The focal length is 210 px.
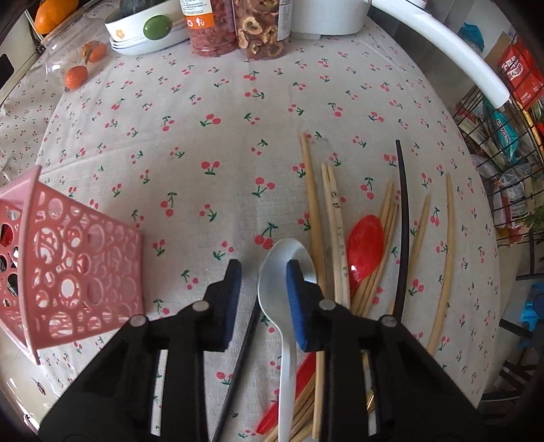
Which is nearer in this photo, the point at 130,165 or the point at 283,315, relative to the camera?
the point at 283,315

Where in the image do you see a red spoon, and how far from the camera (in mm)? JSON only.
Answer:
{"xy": [366, 245], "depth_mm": 125}

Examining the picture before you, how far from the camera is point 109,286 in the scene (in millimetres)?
91

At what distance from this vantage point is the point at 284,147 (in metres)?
0.153

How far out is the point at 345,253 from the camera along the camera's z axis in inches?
4.90

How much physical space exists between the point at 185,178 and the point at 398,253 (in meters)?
0.170

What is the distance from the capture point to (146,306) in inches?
4.82

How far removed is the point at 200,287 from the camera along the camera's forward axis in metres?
0.127

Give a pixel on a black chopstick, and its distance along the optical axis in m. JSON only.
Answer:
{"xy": [245, 343], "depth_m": 0.115}

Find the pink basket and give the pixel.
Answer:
[78,272]

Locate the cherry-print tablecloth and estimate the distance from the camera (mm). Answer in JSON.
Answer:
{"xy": [218, 136], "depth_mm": 155}

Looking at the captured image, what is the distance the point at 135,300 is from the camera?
0.115m

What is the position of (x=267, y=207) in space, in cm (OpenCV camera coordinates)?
(0.3, -0.5, 14.1)

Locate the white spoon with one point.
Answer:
(284,272)

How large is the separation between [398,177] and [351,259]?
0.283 ft

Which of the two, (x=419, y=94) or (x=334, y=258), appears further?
(x=419, y=94)

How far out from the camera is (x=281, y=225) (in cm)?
13.8

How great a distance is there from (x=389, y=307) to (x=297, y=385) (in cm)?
8.5

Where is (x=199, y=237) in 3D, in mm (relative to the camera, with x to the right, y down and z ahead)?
(-43, 16, 136)

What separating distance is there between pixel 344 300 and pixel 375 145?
0.420 ft

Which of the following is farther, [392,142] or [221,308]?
[392,142]

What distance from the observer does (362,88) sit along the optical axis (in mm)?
172
